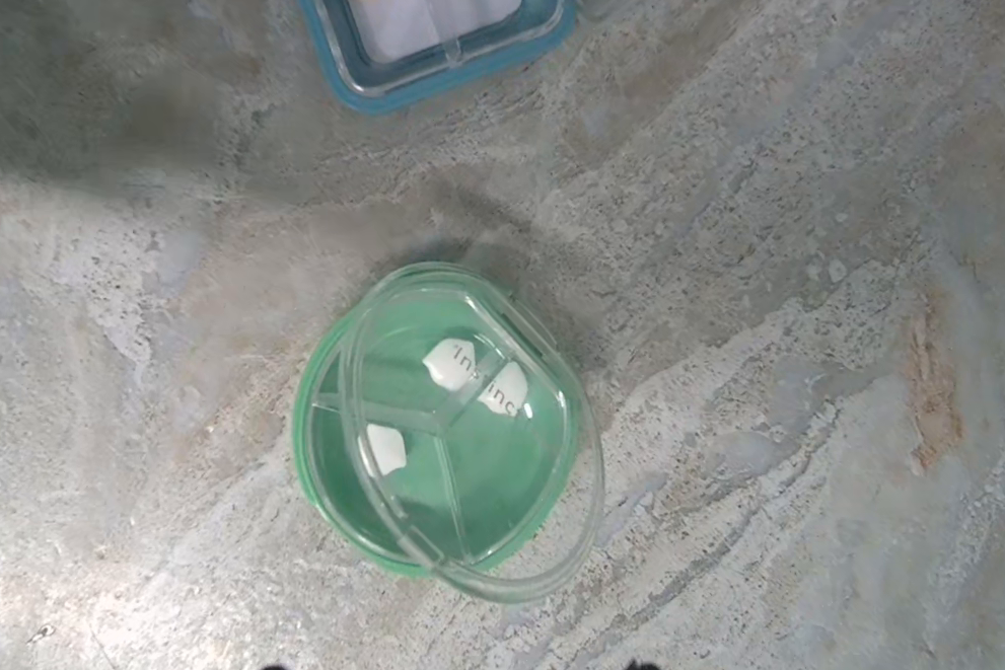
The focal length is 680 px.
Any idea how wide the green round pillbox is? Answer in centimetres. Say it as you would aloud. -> Ten centimetres.
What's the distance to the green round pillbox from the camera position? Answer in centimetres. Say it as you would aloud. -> Nineteen centimetres.
